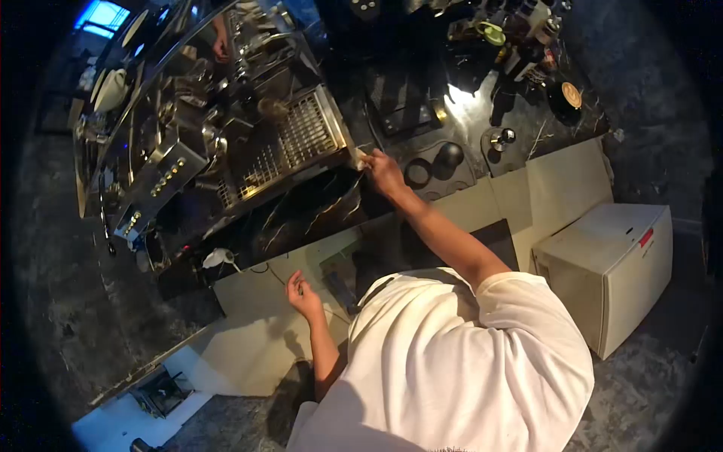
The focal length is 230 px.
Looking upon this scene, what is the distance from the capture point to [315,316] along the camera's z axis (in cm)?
50.3

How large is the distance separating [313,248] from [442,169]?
4.134 ft

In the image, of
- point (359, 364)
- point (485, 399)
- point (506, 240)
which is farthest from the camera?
point (506, 240)

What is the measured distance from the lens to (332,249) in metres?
1.62

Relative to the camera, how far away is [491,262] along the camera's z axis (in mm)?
372

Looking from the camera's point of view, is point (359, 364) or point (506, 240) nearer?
point (359, 364)

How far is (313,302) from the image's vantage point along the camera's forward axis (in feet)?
1.71

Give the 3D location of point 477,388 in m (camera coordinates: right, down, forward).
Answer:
(0.101, 0.147, 0.159)

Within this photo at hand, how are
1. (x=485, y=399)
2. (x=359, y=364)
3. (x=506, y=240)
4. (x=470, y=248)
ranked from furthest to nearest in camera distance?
1. (x=506, y=240)
2. (x=470, y=248)
3. (x=359, y=364)
4. (x=485, y=399)

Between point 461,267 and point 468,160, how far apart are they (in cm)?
32.4

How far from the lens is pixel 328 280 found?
1.68 m

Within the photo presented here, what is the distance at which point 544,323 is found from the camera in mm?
185

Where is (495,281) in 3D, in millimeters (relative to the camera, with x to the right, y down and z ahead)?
(195, 79, 309)

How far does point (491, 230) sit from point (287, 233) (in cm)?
139.9

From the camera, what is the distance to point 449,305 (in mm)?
365

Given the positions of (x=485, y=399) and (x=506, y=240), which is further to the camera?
(x=506, y=240)

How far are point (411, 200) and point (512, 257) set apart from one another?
135.5cm

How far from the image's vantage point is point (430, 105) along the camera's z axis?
1.843 feet

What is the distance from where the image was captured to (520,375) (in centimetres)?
14.9

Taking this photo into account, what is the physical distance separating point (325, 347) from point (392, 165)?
0.46m

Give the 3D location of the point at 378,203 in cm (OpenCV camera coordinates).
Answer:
(2.8, -7.0, 61.0)

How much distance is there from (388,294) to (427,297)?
112mm
